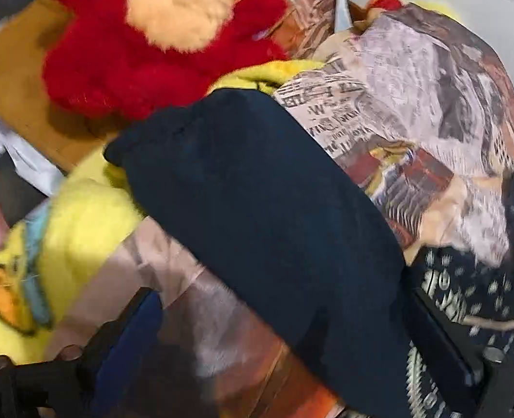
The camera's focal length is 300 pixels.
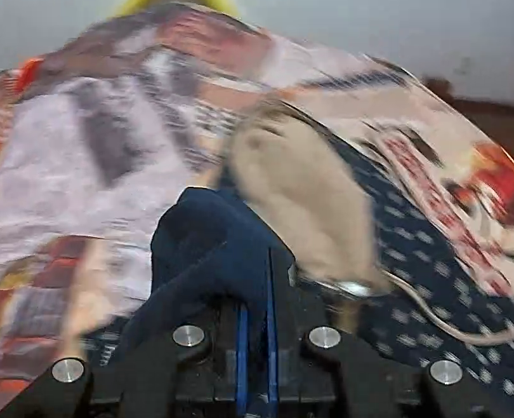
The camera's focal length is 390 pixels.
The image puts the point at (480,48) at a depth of 149 cm.
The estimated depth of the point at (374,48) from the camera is 146 cm.
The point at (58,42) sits 126 cm from the camera.
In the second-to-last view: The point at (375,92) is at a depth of 27 cm.
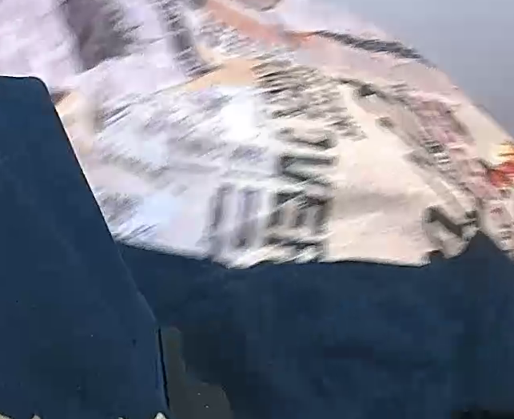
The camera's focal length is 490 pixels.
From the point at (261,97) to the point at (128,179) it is 15 cm.
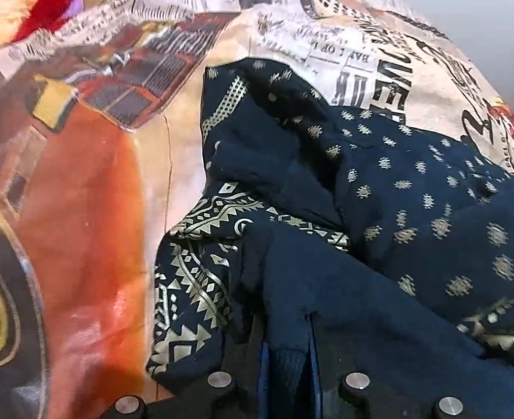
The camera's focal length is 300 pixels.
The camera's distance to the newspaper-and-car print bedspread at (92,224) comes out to 16 cm.
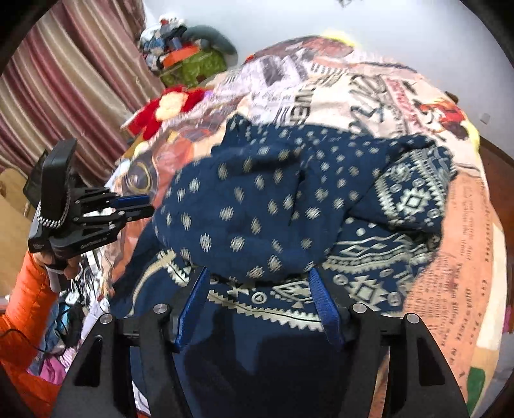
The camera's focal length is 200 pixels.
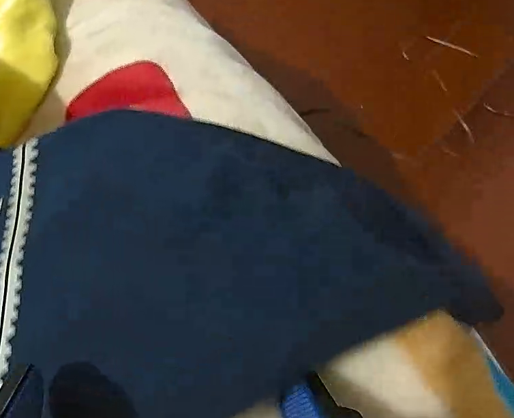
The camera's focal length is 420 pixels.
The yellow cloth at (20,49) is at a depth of 28 cm.
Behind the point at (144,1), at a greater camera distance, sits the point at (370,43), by 46 cm.
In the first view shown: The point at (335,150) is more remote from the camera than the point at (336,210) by 5 cm.
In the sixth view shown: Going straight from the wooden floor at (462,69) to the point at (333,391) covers 78 cm.
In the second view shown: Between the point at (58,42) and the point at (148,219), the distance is 123 cm.
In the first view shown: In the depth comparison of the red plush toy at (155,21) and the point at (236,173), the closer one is the point at (236,173).
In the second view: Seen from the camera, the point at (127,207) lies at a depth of 44 cm.
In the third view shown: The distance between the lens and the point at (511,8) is 148 cm.
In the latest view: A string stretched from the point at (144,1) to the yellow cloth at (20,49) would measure 12 cm.
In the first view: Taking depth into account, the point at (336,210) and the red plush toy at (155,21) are 22 cm apart.
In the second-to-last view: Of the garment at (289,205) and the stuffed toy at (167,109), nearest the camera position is the garment.
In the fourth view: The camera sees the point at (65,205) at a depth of 15 cm.
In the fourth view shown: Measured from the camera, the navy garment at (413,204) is 18 cm away.
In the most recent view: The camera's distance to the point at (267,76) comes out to 88 cm.
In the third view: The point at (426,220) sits 36 cm from the camera.
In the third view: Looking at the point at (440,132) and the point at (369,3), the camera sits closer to the point at (440,132).
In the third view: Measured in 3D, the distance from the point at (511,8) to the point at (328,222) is 161 cm.
